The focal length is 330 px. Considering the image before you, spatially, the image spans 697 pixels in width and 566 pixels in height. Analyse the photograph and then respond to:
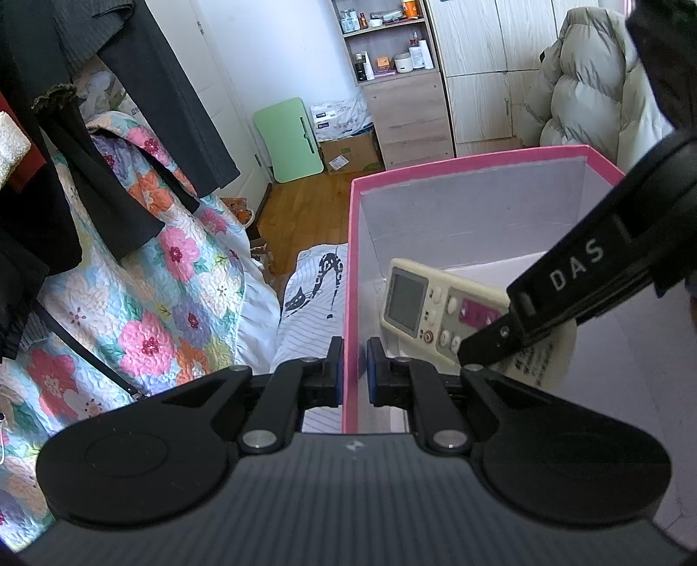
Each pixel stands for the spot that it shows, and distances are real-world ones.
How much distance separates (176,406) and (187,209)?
3.216 feet

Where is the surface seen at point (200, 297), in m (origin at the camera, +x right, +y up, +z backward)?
(-0.451, -0.085, -0.900)

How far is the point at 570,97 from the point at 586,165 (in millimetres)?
780

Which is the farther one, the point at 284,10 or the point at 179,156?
the point at 284,10

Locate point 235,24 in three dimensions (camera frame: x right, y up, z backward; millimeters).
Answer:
(-753, 1594, -1568)

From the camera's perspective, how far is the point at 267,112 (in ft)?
6.63

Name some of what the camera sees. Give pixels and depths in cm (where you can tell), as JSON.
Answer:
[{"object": "floral quilt", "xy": [174, 270], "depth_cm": 83.4}, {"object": "cream remote control", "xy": [409, 300]}, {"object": "wooden floor", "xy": [304, 204], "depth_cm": 200.5}, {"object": "shelf cabinet", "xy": [404, 87], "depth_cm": 160.3}, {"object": "green board", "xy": [287, 139], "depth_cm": 215.1}, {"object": "open pink box", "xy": [352, 261]}]

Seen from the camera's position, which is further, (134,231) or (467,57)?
(467,57)

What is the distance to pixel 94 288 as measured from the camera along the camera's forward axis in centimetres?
49.6

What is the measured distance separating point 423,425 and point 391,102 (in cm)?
190.3

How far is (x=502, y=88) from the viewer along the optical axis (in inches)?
59.39

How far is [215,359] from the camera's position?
87.0cm

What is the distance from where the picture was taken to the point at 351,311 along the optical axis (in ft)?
0.49

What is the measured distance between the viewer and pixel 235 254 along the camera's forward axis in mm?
1069

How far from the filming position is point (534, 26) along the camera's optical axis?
1.20 metres

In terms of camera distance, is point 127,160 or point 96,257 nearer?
point 96,257

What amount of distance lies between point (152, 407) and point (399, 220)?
0.22 m

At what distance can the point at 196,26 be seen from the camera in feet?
4.79
